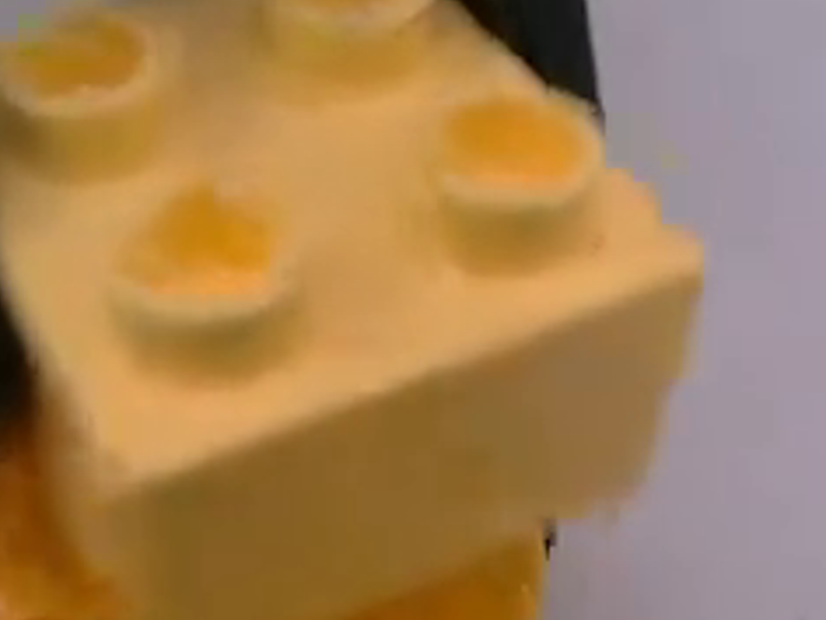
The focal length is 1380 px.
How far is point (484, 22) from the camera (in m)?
0.080
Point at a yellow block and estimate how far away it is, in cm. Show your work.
Location: (344, 292)
Edges: (41, 372), (639, 184)
Apparent size = sqrt((639 - 41)**2 + (372 - 184)**2) = 627 px
Actual size ~ 3.2 cm
Depth = focal length * actual size / apparent size = 1380 * 3.2 / 627 = 7.0 cm
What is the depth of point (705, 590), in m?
0.124
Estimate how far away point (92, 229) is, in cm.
7.0
